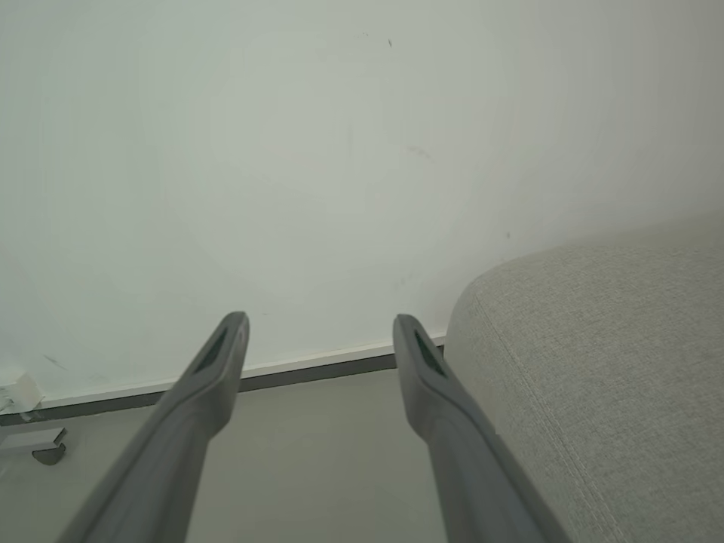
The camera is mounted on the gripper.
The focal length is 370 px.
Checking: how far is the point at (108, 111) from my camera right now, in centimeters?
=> about 57.1 cm
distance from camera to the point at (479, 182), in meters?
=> about 0.645 m
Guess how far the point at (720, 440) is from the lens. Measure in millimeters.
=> about 200 mm
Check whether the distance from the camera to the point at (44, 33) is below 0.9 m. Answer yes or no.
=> yes
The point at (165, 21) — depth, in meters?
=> about 0.525 m
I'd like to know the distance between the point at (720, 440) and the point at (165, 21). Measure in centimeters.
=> about 73.8 cm
